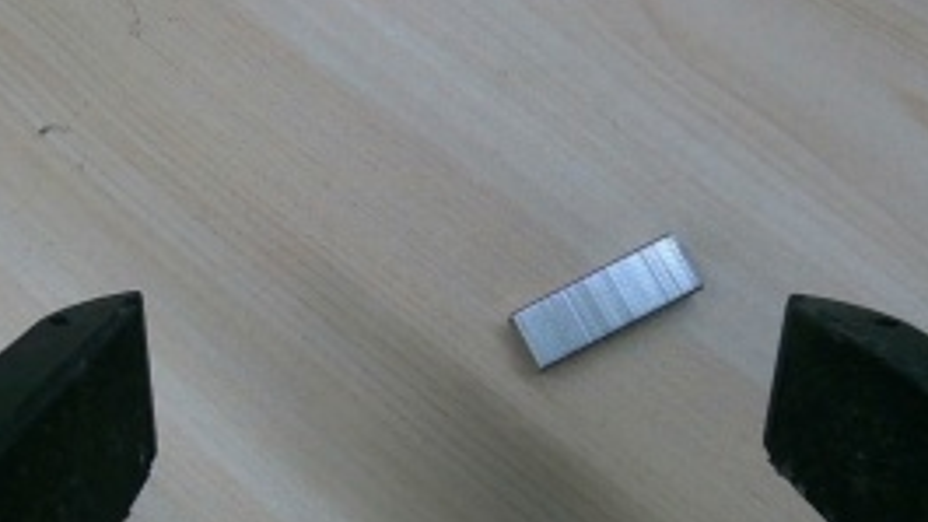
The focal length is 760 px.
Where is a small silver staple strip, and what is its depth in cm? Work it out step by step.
Location: (646, 278)
Endpoints: (527, 341), (687, 261)
Size in pixels = √((687 − 527)² + (341 − 261)²) = 179 px
Real size ≈ 3.5 cm
Depth = focal length × real size ÷ size in pixels = 760 × 3.5 ÷ 179 = 14.9 cm
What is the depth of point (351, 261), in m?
0.162
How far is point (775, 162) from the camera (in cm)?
15.9
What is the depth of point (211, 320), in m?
0.162
